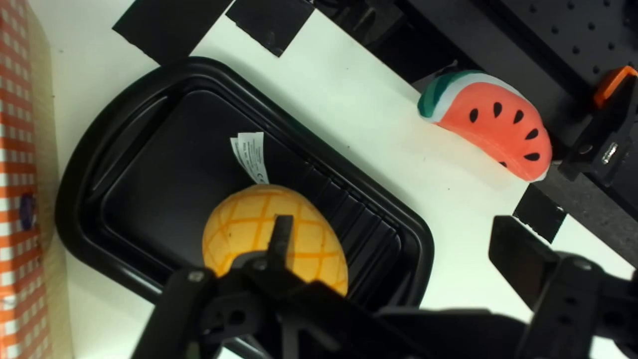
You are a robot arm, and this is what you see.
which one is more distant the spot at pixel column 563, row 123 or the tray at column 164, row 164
The spot at pixel column 563, row 123
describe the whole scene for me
A wrist or gripper camera looks down at a white surface with a black tray holding a yellow-orange plush with a grid pattern and a white tag. A watermelon slice plush lies to the upper right, near some dark equipment, and an orange and white checked item runs along the left edge. Dark gripper parts fill the bottom and lower right of the frame.
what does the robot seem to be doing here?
It looks like the gripper is picking up or putting down a soft toy at the black tray.
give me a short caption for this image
A dark gripper over a yellow plush in a black tray, with a watermelon slice plush nearby.
